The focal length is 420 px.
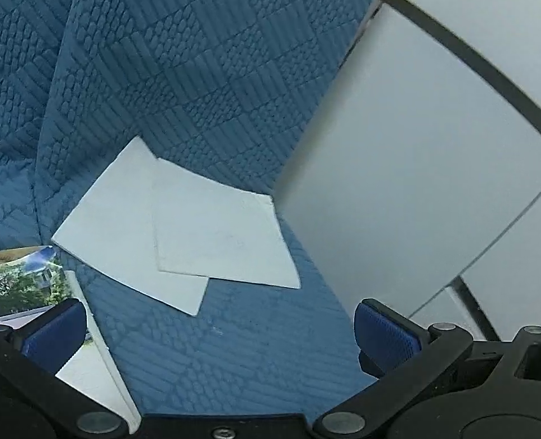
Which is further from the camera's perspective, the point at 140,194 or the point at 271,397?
the point at 140,194

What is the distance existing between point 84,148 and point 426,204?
1.464 ft

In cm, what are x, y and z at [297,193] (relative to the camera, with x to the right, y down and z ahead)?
(4.7, -4.4, 72.6)

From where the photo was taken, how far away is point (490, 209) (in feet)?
1.62

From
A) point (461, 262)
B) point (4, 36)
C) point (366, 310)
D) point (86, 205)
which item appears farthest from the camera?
point (461, 262)

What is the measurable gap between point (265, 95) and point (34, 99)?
0.28m

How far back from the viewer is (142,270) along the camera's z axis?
0.43 meters

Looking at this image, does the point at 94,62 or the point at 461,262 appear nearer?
the point at 94,62

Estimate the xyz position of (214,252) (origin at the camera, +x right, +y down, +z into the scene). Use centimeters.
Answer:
(-6.7, 3.9, 50.7)

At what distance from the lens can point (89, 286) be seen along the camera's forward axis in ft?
1.27

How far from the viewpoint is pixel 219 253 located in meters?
0.51

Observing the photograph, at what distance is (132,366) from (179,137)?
297mm

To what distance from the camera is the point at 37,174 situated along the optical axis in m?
0.42

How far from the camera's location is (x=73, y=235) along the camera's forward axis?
0.41 meters

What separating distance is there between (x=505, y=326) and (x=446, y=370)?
0.49m

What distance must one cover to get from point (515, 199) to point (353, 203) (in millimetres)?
255

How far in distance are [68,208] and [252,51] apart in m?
0.28

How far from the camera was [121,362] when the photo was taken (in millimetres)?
351

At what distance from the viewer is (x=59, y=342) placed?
0.11 m

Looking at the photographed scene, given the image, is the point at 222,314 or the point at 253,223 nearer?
the point at 222,314

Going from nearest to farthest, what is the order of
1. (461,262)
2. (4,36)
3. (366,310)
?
(366,310) → (4,36) → (461,262)

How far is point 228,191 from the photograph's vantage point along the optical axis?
0.60m

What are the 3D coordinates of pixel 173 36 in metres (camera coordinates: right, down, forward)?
(-0.098, -0.191, 0.404)
